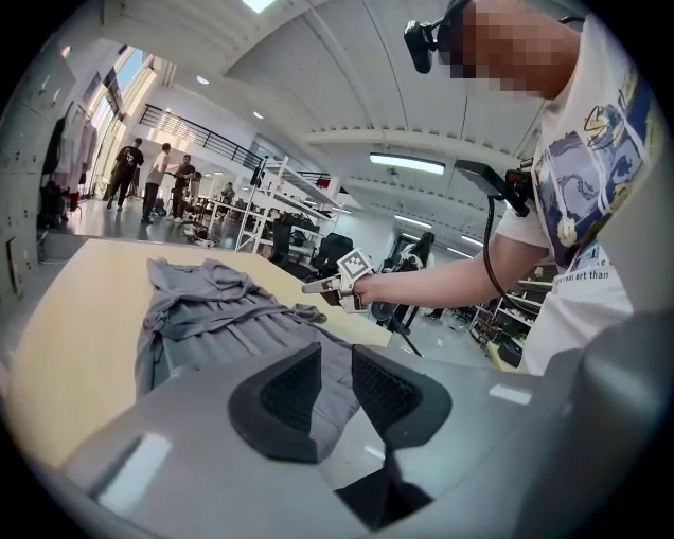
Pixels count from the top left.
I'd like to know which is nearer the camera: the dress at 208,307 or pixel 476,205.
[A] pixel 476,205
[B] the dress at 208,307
[B] the dress at 208,307
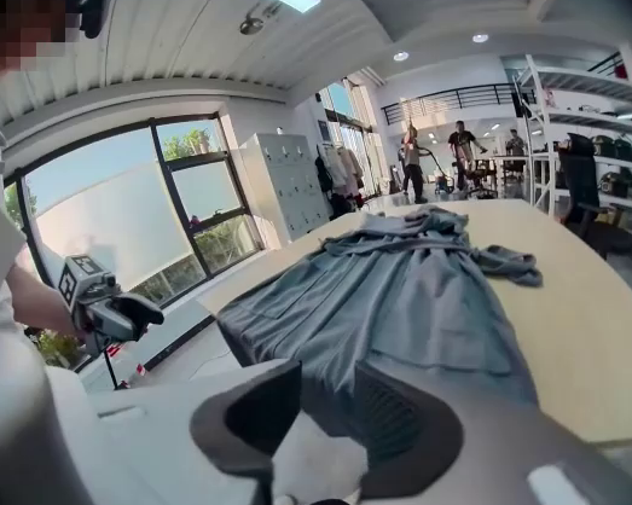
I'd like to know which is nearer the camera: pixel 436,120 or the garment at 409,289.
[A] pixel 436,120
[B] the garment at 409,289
[B] the garment at 409,289
